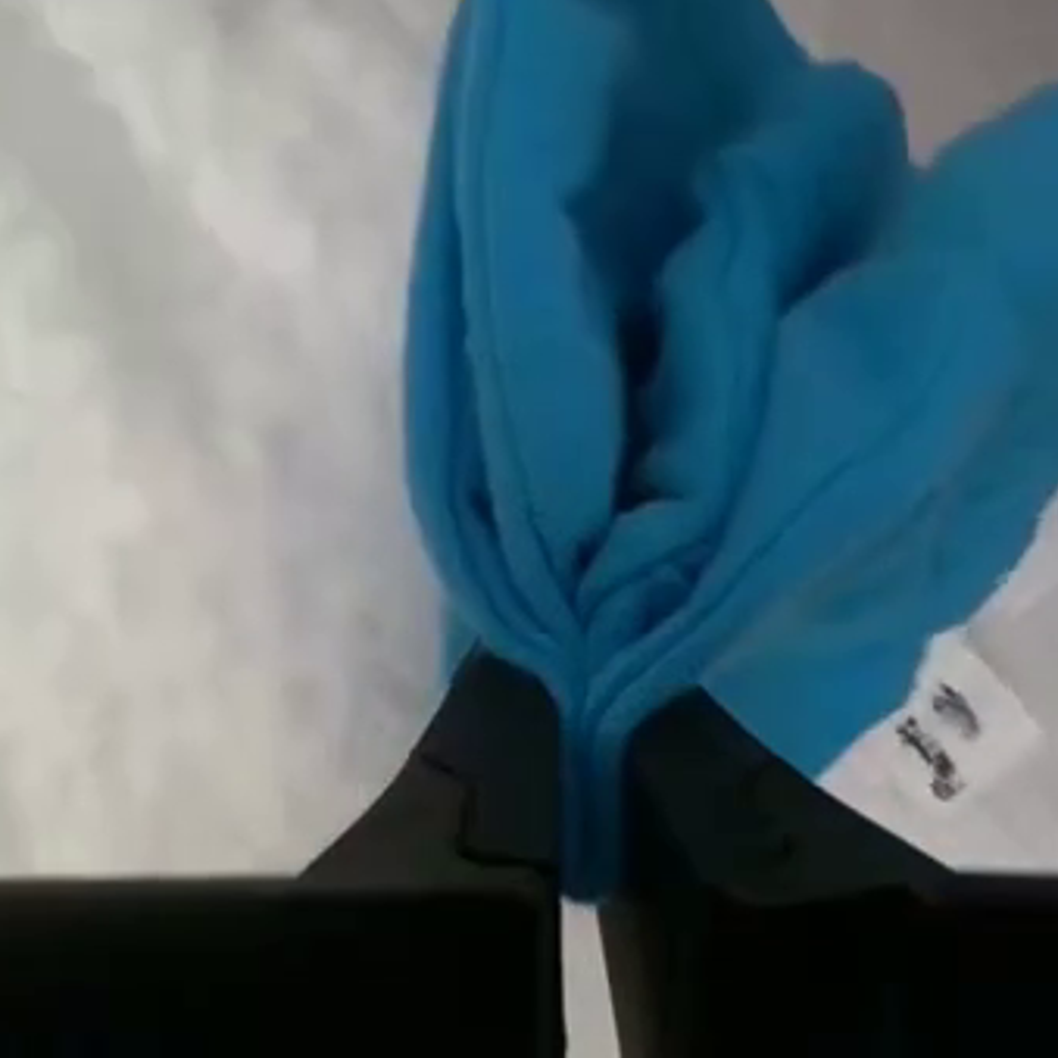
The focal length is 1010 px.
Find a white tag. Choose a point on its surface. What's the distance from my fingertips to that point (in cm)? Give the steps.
Where the fingertips would meet: pixel (559, 672), depth ≈ 10.9 cm
White tag: pixel (962, 734), depth ≈ 25.3 cm
Forward = object depth - fingertip depth = 25.3 - 10.9 = 14.4 cm
Right of the fingertips ≈ 11.6 cm
Down from the fingertips ≈ 4.1 cm
Straight-line distance = √(forward² + right² + down²) = √(14.4² + 11.6² + 4.1²) = 18.9 cm
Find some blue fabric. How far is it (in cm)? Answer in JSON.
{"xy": [781, 429], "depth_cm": 11.0}
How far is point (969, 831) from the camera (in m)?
0.253
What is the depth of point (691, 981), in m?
0.062
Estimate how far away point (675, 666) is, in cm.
9.1
